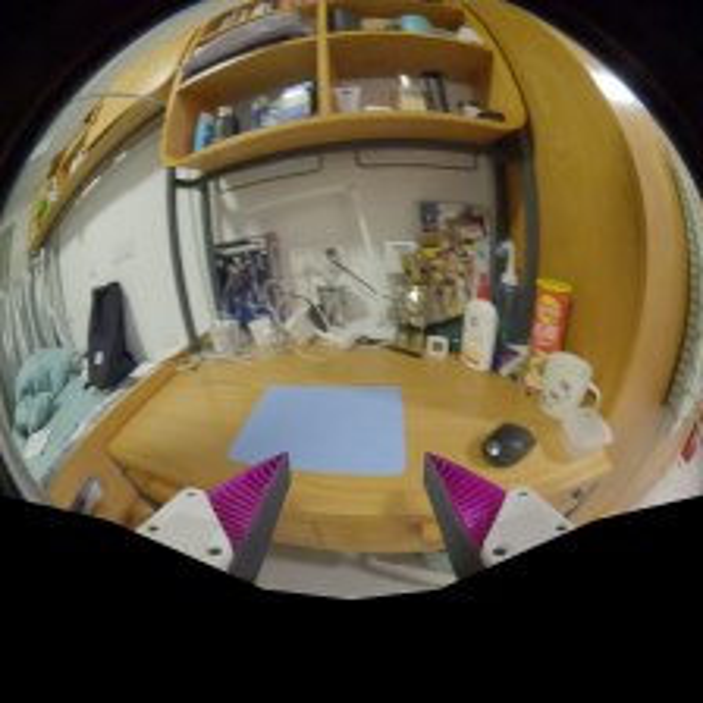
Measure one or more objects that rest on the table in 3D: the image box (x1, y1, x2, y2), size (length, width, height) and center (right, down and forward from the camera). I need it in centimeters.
1. black computer mouse: [480, 424, 537, 468]; [7.3, 4.9, 4.0]; [20.9, 13.2, 30.8] cm

